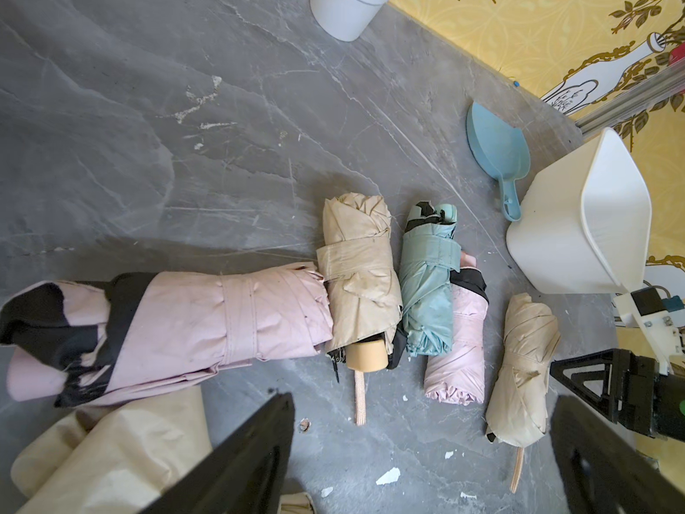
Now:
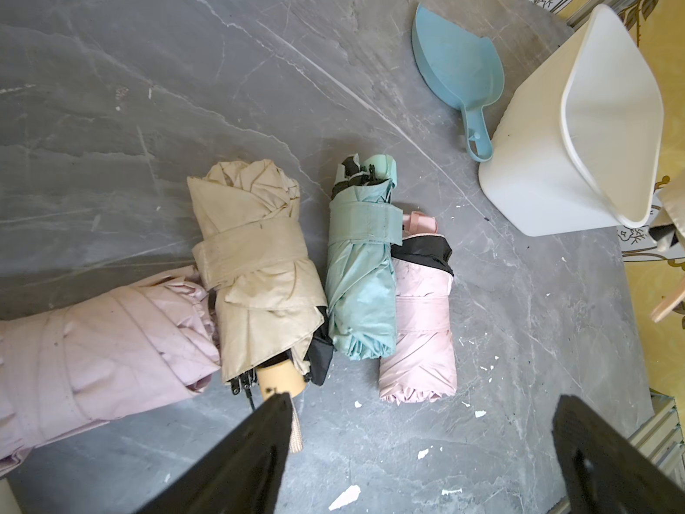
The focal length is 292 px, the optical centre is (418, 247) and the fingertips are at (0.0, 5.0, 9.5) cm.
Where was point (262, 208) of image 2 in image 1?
[375, 228]
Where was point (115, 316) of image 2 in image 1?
[281, 285]
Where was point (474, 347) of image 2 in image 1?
[494, 371]
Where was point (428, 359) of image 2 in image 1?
[468, 366]
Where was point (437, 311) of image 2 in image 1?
[476, 329]
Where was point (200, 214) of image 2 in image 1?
[332, 225]
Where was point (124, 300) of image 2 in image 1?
[284, 275]
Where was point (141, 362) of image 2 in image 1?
[294, 319]
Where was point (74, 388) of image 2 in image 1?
[257, 328]
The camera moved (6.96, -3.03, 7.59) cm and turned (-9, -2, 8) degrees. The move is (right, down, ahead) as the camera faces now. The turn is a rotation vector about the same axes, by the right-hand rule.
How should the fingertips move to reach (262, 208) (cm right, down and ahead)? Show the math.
In image 1: (375, 228)
Lens distortion: small
With the camera's turn undone = (375, 228) rotated by (9, 2, -8) degrees = (379, 187)
Parallax in x = 379 - 262 = 117 px
Pixels from centre = 379 - 418 = -39 px
Depth = (focal length * move right - pixels from centre * move ahead) / parallax = (292 * 6.96 - (-39) * 7.59) / 117 = (2032.32 - (-296.01)) / 117 = 2328.33 / 117 = 19.9 cm
Right of the camera ~ -10.7 cm
Down from the camera ~ -2.5 cm
Offset = (right, down, depth) - fingertips = (-10.7, -2.5, 19.9) - (0.0, 5.0, 9.5) = (-10.7, -7.5, 10.4) cm
Between the fingers? no
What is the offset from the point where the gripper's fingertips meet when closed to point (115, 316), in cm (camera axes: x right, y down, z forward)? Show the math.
In image 1: (281, 285)
Lens distortion: small
With the camera's turn undone = (281, 285) rotated by (9, 2, -8) degrees = (298, 256)
Parallax in x = 298 - 115 = 183 px
Pixels from centre = 298 - 418 = -120 px
Depth = (focal length * move right - pixels from centre * move ahead) / parallax = (292 * 6.96 - (-120) * 7.59) / 183 = (2032.32 - (-910.8)) / 183 = 2943.12 / 183 = 16.1 cm
Right of the camera ~ -16.8 cm
Down from the camera ~ 3.6 cm
Offset = (right, down, depth) - fingertips = (-16.8, 3.6, 16.1) - (0.0, 5.0, 9.5) = (-16.8, -1.4, 6.6) cm
Between the fingers? no
